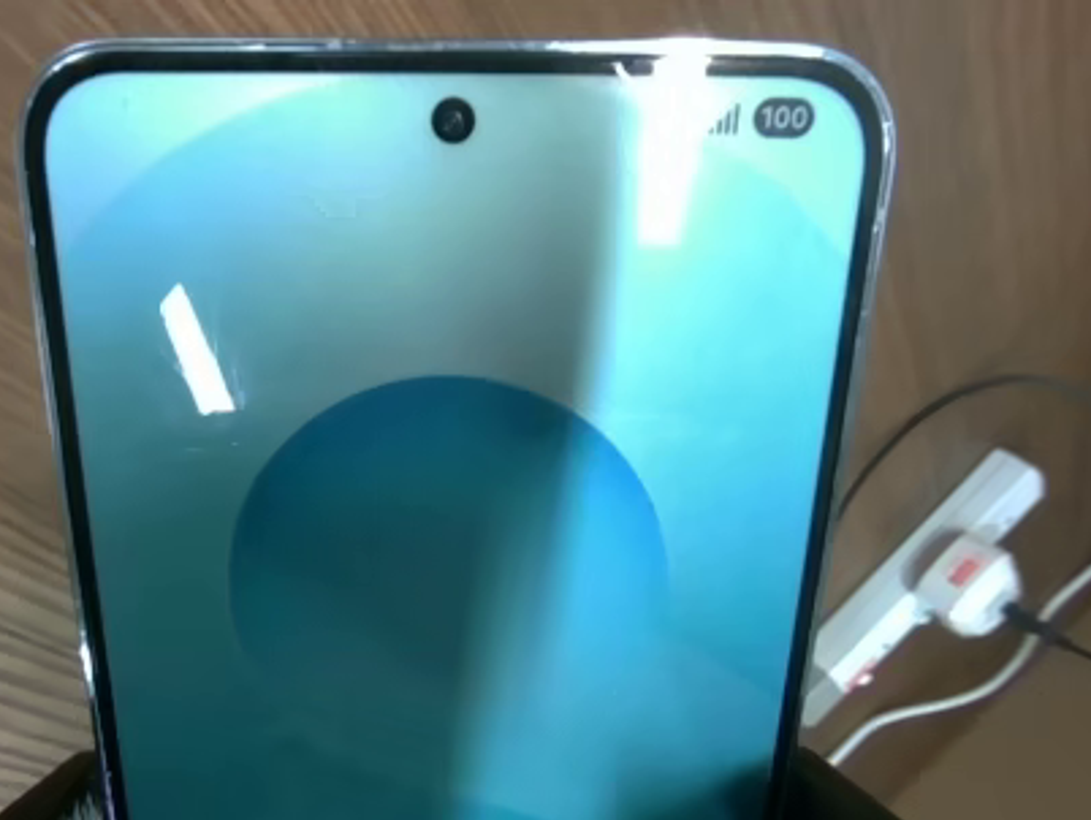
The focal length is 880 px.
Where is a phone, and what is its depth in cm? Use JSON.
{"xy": [451, 275], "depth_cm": 7.4}
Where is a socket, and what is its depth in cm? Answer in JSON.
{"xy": [994, 498], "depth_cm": 51.7}
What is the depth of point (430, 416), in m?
0.08
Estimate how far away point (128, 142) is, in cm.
7.1
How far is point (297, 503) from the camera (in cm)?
8.0
